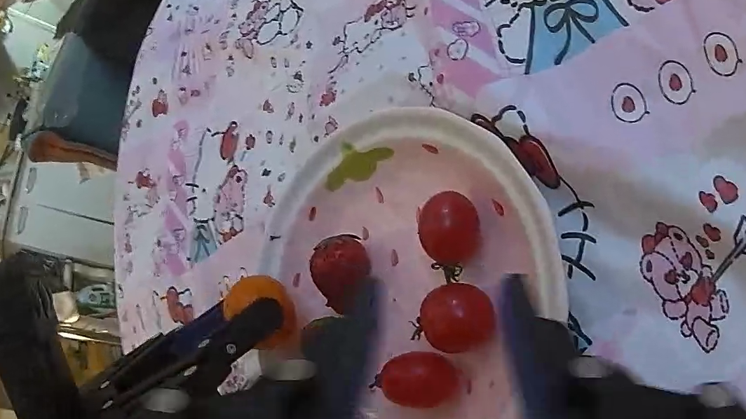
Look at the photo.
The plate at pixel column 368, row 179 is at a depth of 25.2 cm.
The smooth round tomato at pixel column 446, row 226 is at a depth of 19.2 cm.
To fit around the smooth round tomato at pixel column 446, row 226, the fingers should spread 2.8 cm.
